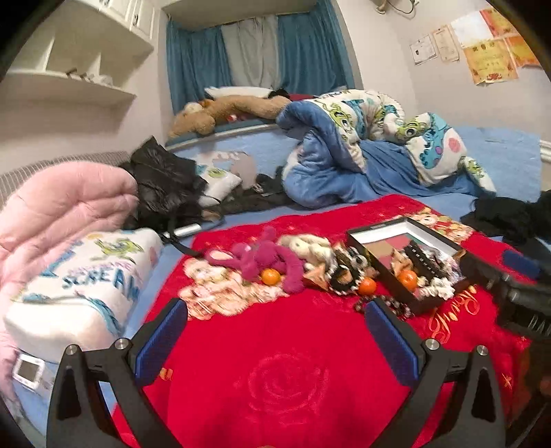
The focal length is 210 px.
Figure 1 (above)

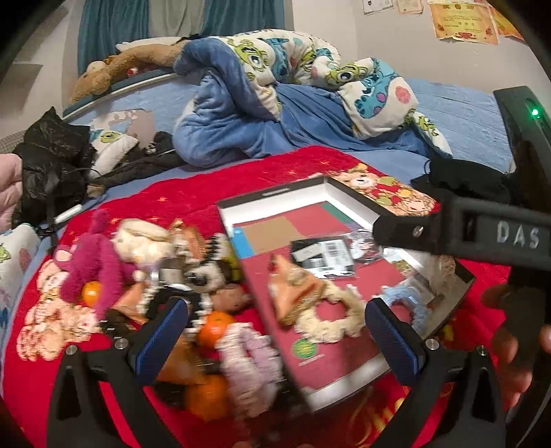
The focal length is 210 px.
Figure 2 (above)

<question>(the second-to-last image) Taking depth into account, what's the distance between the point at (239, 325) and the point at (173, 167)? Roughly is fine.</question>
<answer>around 1.07 metres</answer>
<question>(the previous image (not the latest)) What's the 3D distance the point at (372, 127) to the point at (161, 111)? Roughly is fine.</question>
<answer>around 1.48 metres</answer>
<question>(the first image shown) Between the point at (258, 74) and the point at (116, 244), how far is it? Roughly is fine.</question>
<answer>around 1.92 metres</answer>
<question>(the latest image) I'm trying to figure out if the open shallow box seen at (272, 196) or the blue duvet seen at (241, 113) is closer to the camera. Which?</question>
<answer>the open shallow box</answer>
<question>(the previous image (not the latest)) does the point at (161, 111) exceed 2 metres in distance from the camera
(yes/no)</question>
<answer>no</answer>
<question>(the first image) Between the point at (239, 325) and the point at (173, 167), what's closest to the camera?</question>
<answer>the point at (239, 325)</answer>
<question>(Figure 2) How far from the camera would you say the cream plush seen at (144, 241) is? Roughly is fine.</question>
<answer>around 0.22 metres</answer>
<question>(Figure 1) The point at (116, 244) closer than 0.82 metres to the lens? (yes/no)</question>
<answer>yes</answer>
